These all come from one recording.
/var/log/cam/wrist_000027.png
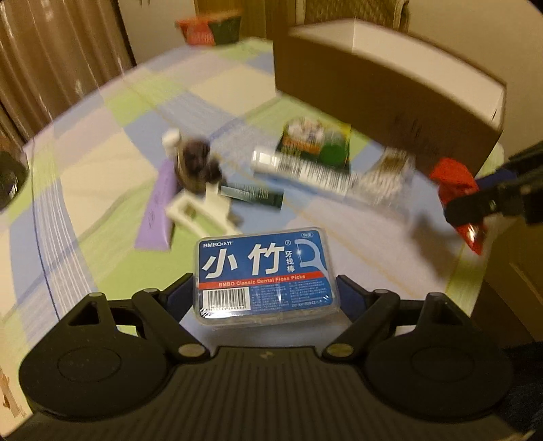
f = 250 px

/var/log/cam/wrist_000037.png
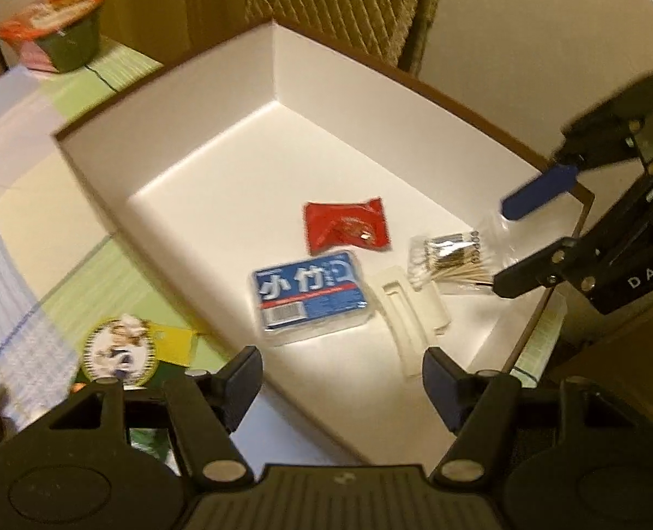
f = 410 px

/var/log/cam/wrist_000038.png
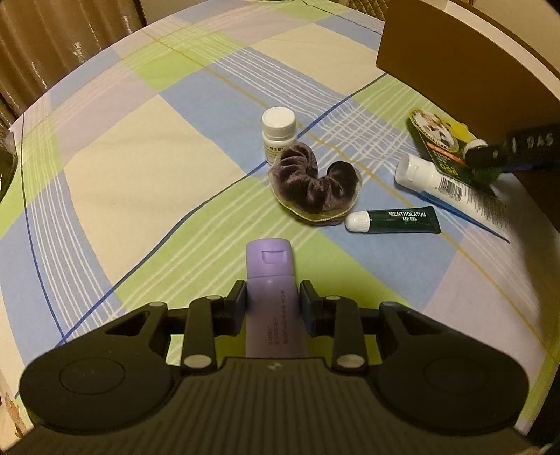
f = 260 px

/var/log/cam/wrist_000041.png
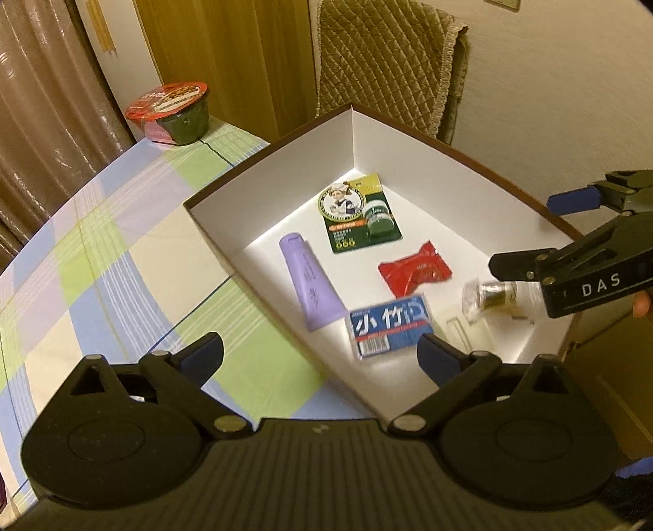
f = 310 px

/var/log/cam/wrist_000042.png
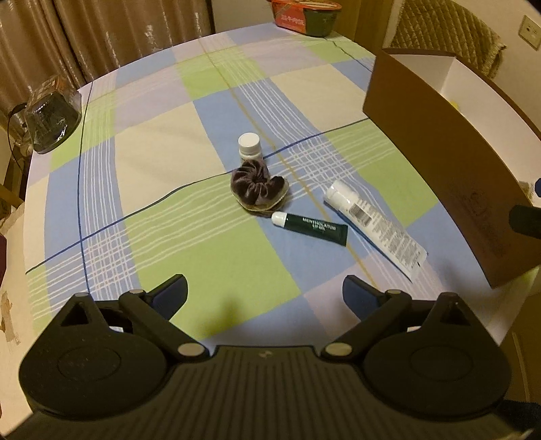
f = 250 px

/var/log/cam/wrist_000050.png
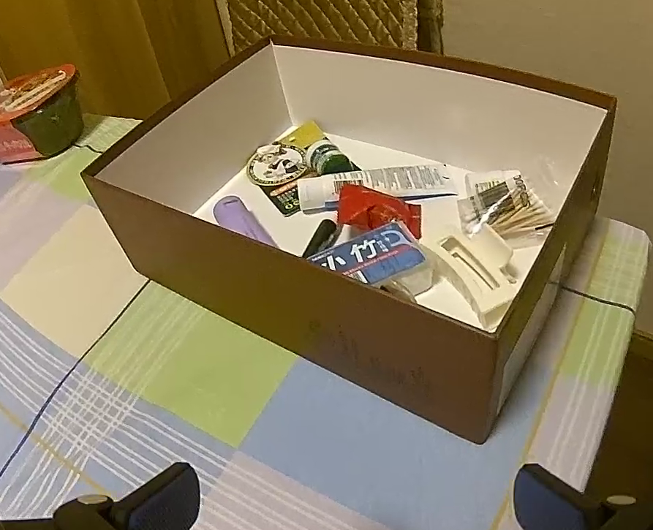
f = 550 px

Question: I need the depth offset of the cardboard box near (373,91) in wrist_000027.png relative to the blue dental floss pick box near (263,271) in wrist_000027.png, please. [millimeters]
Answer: 122 millimeters behind.

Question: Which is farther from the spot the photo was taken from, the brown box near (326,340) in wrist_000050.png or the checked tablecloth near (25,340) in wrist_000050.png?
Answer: I think the checked tablecloth.

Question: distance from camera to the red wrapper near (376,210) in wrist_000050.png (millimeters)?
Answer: About 438 millimeters from the camera.

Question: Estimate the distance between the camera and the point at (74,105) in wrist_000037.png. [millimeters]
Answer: I'd say 435 millimeters.

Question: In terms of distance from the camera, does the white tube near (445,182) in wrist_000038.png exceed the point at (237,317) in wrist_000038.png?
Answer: Yep

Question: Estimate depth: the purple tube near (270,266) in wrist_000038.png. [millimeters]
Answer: 143 millimeters or so.

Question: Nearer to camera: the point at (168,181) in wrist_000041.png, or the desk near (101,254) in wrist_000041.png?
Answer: Pretty sure it's the desk near (101,254) in wrist_000041.png.

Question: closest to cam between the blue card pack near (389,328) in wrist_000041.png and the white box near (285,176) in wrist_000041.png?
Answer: That's the blue card pack.

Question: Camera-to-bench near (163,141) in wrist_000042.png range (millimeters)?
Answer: About 341 millimeters from the camera.

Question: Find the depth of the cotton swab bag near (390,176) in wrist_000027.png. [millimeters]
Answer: It's 238 millimeters away.

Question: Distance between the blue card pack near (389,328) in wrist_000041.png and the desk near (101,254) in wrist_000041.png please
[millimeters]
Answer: About 449 millimeters apart.

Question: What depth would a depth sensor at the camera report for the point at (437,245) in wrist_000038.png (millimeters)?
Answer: The camera is 181 millimeters from the point at (437,245) in wrist_000038.png.

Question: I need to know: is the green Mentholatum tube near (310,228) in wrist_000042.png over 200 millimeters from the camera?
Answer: Yep

